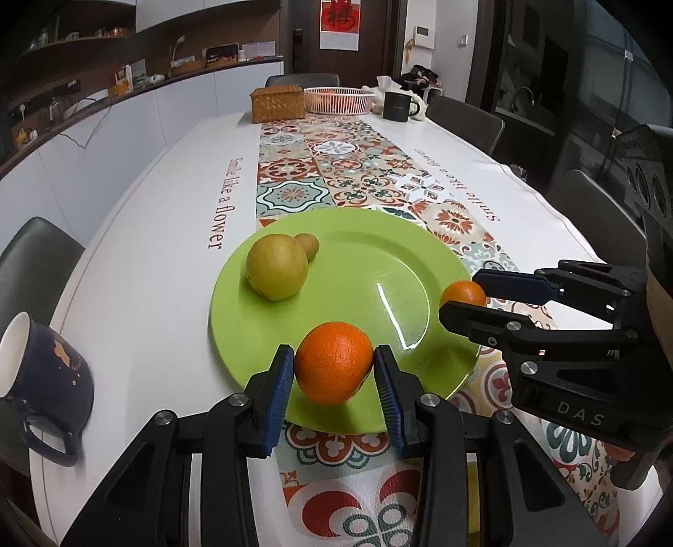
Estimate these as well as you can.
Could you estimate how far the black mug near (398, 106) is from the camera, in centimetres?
I'd say 63.4 cm.
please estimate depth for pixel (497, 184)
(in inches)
16.2 in from the camera.
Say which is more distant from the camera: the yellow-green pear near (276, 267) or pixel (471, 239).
Probably pixel (471, 239).
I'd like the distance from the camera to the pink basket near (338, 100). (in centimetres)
About 63.7 cm.
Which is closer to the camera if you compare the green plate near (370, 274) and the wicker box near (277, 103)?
Closer: the green plate
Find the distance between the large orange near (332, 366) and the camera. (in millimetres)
Around 104 mm.
